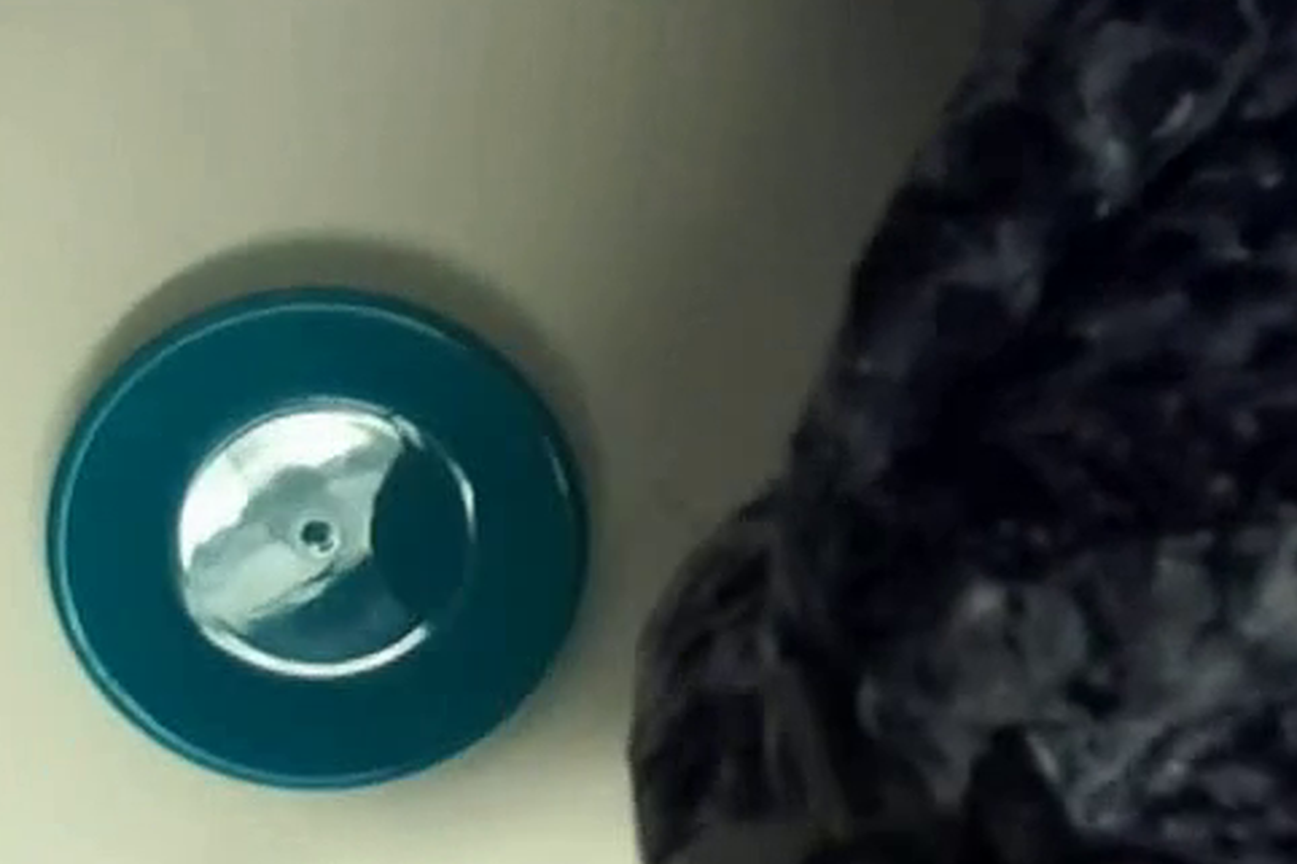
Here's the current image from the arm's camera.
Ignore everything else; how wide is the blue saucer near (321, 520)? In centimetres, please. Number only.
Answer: 10.0
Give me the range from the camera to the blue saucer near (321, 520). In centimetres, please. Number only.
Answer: 36.8
